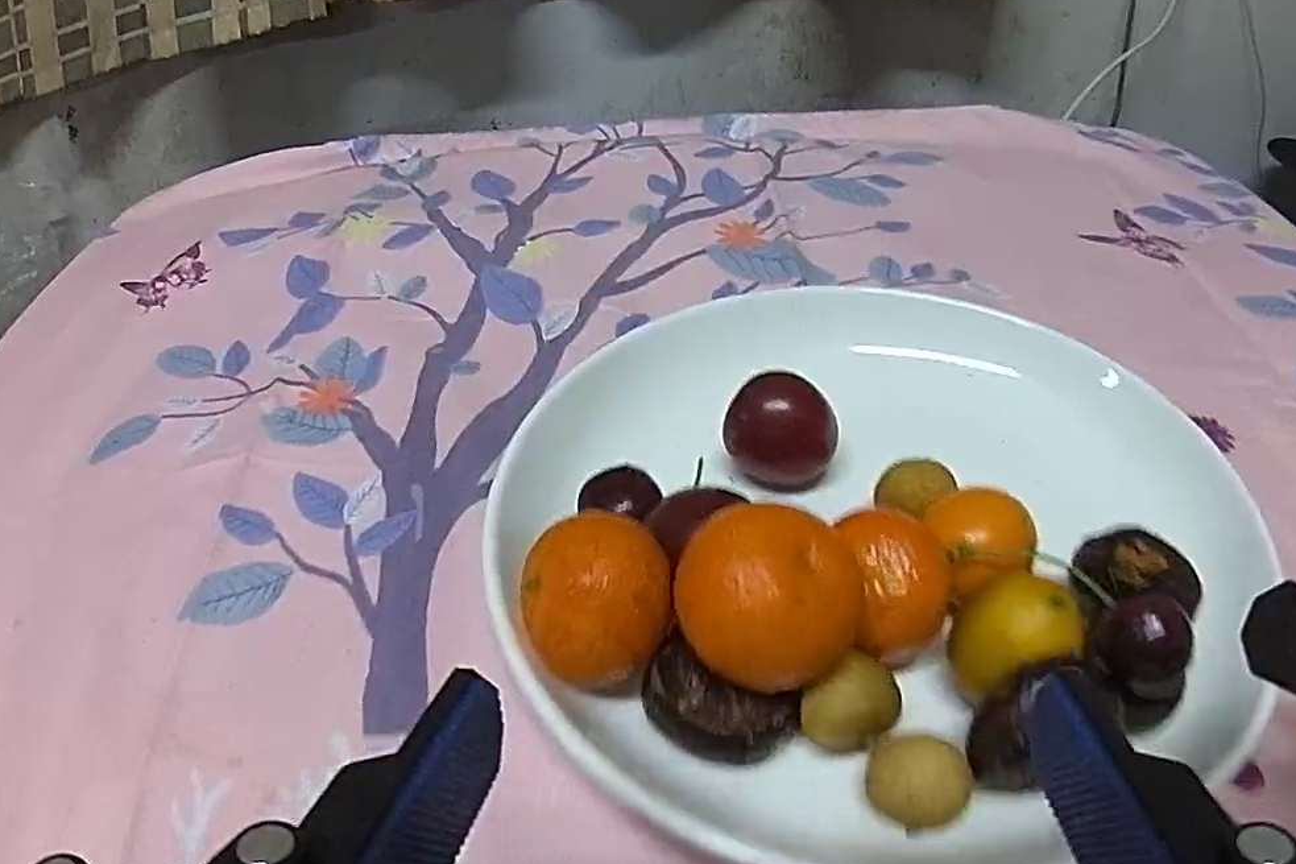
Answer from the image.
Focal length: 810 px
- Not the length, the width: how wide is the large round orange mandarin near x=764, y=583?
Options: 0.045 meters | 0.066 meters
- 0.045 meters
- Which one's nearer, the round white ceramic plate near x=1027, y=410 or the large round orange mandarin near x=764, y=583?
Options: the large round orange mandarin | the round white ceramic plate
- the large round orange mandarin
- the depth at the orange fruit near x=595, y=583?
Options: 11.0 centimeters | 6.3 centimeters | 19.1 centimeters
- 19.1 centimeters
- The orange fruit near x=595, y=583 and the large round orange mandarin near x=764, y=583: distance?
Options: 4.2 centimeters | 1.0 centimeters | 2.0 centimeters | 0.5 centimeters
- 4.2 centimeters
